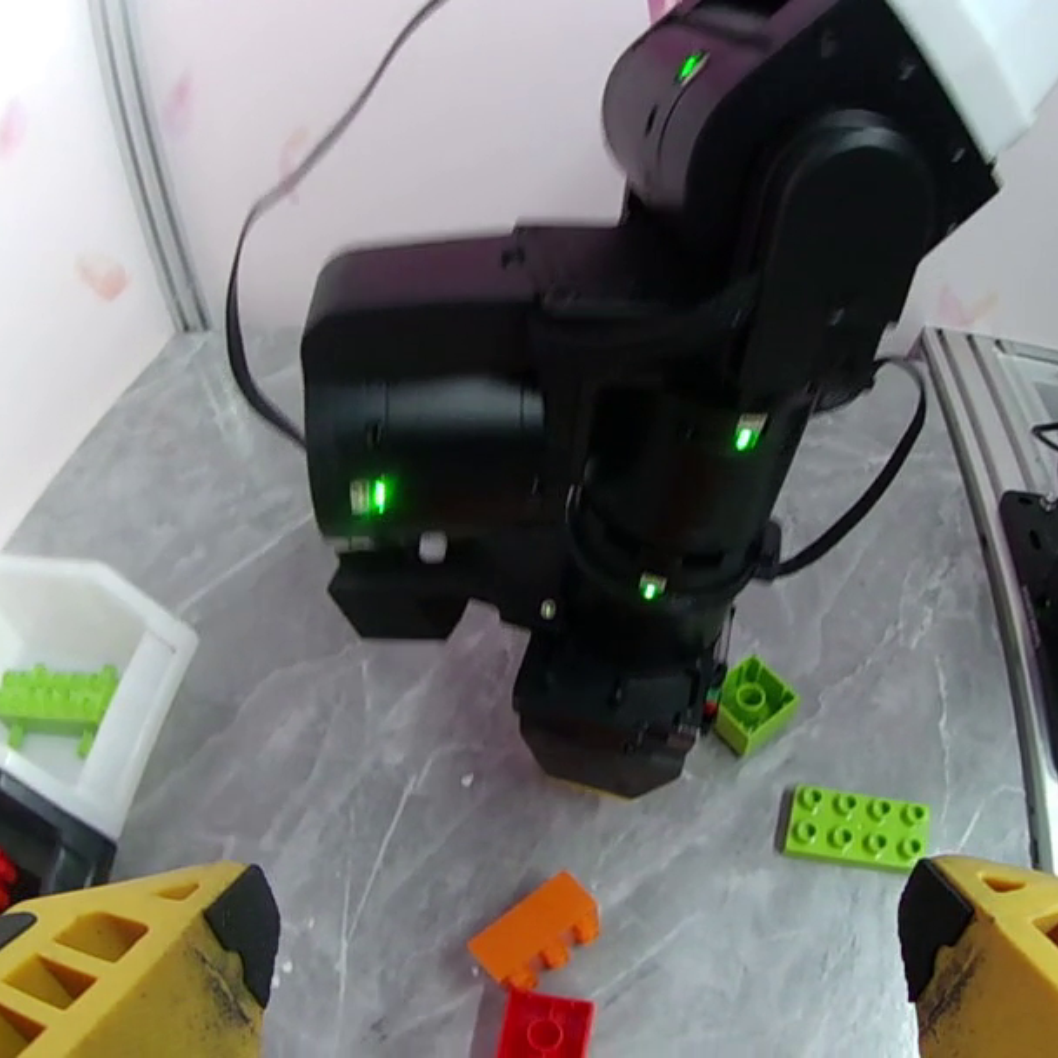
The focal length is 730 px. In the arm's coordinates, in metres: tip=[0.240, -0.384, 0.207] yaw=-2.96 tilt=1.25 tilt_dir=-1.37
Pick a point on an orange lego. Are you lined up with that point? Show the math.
Orange lego: at (528, 942)
Going straight down, the gripper lands at: (621, 1036)
Gap right in the image: about -0.032 m
Gap up in the image: about 0.033 m
Image right, in the arm's axes = (cos(yaw), sin(yaw)) = (cos(-2.96), sin(-2.96)) = (-0.984, -0.181)
Image up, in the arm's axes = (-sin(yaw), cos(yaw)) = (0.181, -0.984)
Move = gap right * image right + gap up * image up = -0.032 * (-0.984, -0.181) + 0.033 * (0.181, -0.984) = (0.037, -0.027) m
Target = tip + move = (0.240, -0.384) + (0.037, -0.027) = (0.277, -0.411) m
Length of the move = sqrt(0.037^2 + (-0.027)^2) = 0.046 m
Lined up (within 0.02 m)? 0.046 >= 0.02, so no
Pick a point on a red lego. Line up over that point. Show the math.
Red lego: at (542, 1027)
Going straight down, the gripper lands at: (621, 1036)
Gap right in the image: about -0.028 m
Gap up in the image: about 0.001 m
Image right, in the arm's axes = (cos(yaw), sin(yaw)) = (cos(-2.96), sin(-2.96)) = (-0.984, -0.181)
Image up, in the arm's axes = (-sin(yaw), cos(yaw)) = (0.181, -0.984)
Move = gap right * image right + gap up * image up = -0.028 * (-0.984, -0.181) + 0.001 * (0.181, -0.984) = (0.028, 0.004) m
Target = tip + move = (0.240, -0.384) + (0.028, 0.004) = (0.268, -0.380) m
Length of the move = sqrt(0.028^2 + 0.004^2) = 0.028 m
Already lined up (within 0.02 m)? 0.028 >= 0.02, so no
